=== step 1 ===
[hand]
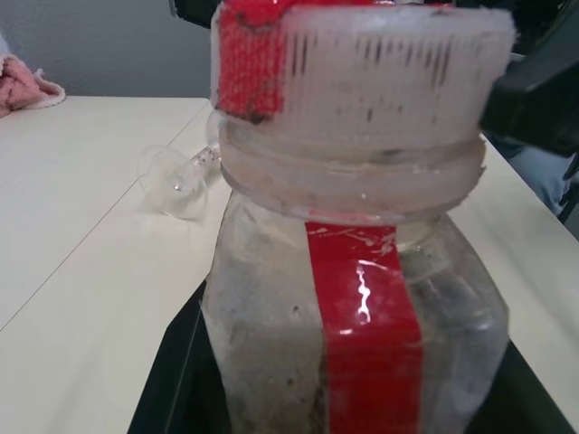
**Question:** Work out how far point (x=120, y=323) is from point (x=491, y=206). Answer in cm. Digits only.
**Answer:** 33.6

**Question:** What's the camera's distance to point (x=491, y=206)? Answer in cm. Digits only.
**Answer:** 34.4

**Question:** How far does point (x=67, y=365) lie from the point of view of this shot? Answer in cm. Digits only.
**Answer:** 20.7

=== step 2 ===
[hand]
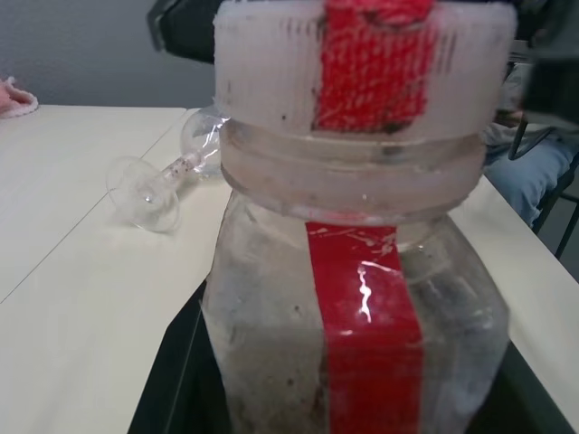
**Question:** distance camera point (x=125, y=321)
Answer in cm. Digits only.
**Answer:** 23.2

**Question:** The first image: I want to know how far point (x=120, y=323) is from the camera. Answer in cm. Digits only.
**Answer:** 22.9

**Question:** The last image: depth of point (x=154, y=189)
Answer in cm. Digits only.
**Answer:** 35.6

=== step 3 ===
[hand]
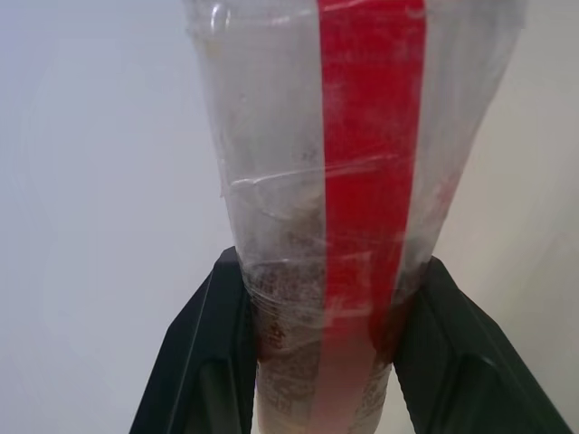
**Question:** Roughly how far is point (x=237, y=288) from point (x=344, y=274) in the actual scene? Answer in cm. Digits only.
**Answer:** 2.1

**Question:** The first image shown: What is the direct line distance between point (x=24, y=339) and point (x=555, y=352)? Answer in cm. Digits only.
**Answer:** 32.9

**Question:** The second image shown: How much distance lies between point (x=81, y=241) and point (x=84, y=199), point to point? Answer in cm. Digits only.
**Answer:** 7.7

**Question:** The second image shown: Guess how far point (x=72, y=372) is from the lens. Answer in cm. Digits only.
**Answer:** 20.2

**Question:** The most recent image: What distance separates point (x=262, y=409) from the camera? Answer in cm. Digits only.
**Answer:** 8.4

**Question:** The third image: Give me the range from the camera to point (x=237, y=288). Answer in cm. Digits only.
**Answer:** 6.9

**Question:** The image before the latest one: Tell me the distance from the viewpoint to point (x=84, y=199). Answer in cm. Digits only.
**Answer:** 36.1

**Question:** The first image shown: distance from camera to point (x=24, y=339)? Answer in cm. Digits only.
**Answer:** 22.3

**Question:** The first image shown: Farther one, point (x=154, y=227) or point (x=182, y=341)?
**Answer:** point (x=154, y=227)

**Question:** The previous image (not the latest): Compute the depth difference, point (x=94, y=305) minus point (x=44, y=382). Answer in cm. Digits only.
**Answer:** 4.6

